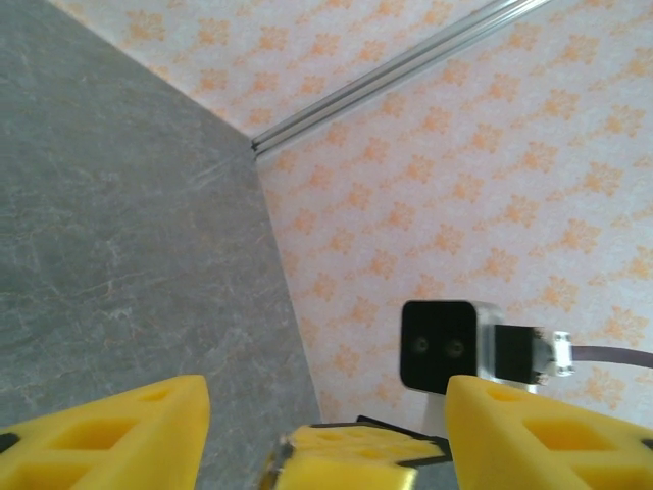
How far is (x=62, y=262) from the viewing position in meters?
0.35

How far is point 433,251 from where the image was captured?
0.70 metres

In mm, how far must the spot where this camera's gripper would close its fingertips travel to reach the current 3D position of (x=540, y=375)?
111

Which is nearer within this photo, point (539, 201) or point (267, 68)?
point (539, 201)

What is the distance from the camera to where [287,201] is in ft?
2.78

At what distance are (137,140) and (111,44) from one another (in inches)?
5.80

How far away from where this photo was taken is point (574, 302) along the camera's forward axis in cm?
60.2

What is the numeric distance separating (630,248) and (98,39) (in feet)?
2.60

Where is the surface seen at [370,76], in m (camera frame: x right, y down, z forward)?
(0.096, -0.330, 0.778)

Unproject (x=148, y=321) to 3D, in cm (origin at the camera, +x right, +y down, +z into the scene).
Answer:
(-17.8, 7.7, 41.2)

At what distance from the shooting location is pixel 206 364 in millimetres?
463

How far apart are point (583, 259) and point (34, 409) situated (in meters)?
0.69

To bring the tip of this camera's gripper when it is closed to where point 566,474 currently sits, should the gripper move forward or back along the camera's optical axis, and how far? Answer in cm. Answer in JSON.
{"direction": "back", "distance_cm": 3.8}

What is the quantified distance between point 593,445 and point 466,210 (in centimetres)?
66.4

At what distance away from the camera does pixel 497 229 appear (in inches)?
26.17

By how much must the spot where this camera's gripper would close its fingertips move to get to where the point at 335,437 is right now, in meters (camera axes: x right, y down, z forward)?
(0.003, 0.031, 0.043)

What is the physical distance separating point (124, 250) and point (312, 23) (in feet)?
1.51

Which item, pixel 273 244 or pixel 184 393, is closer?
pixel 184 393

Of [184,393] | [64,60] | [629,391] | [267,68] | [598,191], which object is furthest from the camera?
[267,68]

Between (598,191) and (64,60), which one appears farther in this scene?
(598,191)

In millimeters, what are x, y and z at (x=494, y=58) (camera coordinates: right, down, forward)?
(308, -334, 709)

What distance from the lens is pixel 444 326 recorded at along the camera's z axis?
0.18m

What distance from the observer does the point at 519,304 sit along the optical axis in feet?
2.08

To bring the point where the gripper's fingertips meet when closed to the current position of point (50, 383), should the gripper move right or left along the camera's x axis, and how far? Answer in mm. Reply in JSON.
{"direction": "left", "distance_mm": 210}

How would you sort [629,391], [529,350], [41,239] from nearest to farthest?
[529,350], [41,239], [629,391]

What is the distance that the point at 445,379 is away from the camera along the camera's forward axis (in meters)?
0.17

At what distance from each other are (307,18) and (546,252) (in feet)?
1.72
